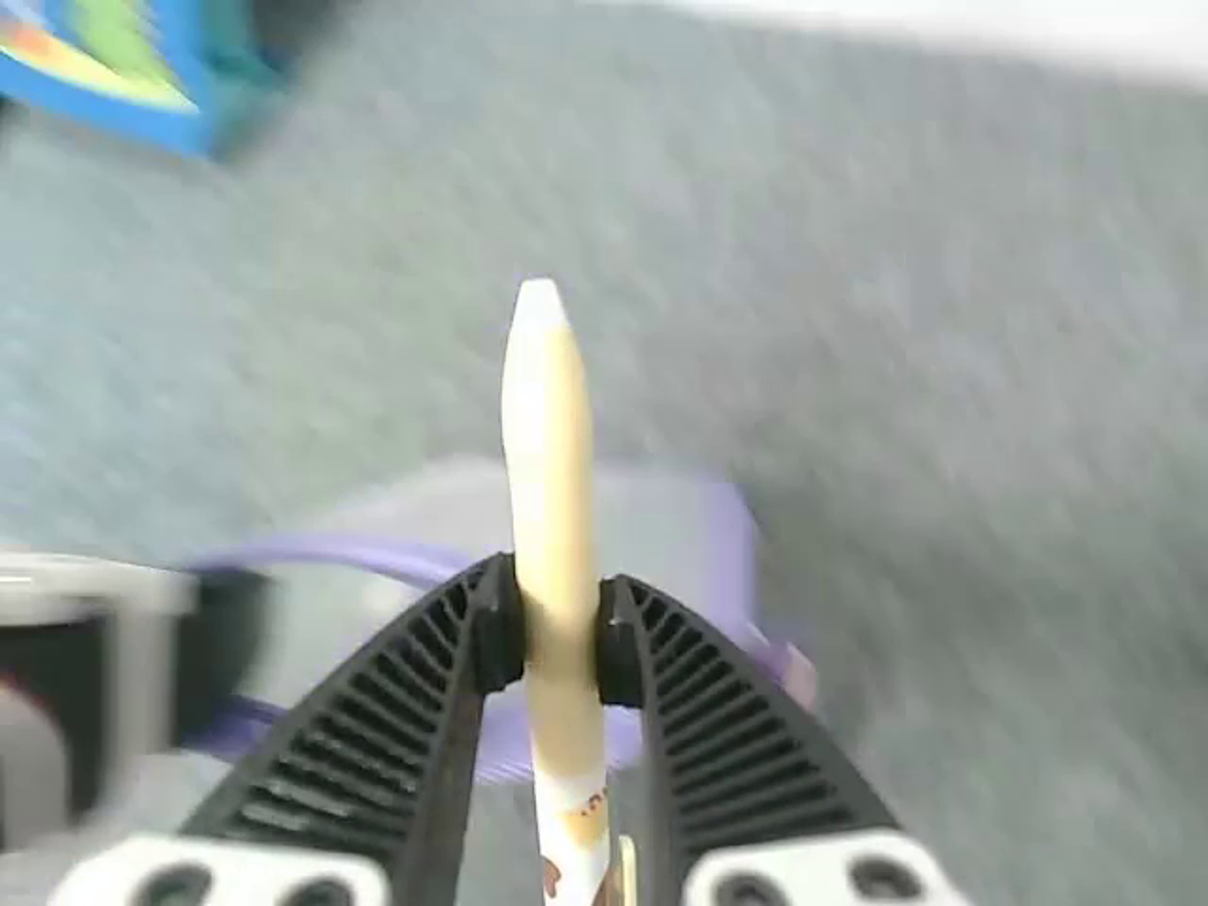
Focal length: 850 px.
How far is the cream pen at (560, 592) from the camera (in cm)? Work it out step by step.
Physical span ≈ 1.1 cm
Edges: (523, 594), (599, 590)
Span in pixels = sqrt((599 - 523)^2 + (594 - 590)^2) = 76 px
Depth = focal length * physical span / span in pixels = 850 * 1.1 / 76 = 12.3 cm
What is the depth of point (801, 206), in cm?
42.2
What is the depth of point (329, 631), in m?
0.37
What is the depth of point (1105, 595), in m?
0.32
